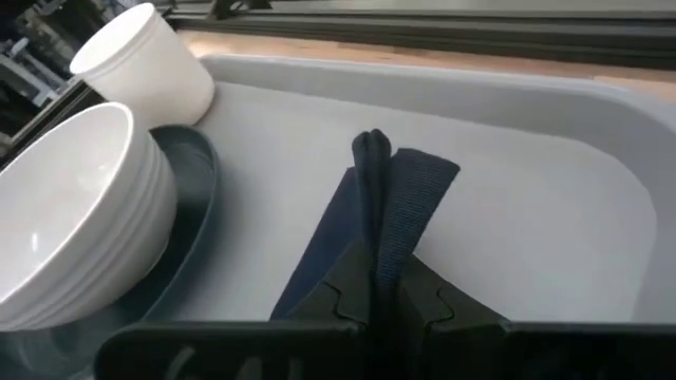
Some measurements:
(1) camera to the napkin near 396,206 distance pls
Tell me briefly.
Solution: Roughly 8.2 cm.
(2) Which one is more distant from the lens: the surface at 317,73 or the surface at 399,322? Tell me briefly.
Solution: That's the surface at 317,73.
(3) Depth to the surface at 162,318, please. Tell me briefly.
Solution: Around 19.5 cm.
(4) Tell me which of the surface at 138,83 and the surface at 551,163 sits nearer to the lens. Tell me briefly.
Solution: The surface at 551,163, it seems.
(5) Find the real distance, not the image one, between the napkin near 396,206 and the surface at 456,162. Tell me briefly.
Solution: It comes to 12.1 cm.
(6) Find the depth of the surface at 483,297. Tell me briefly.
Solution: I'd say 14.6 cm.
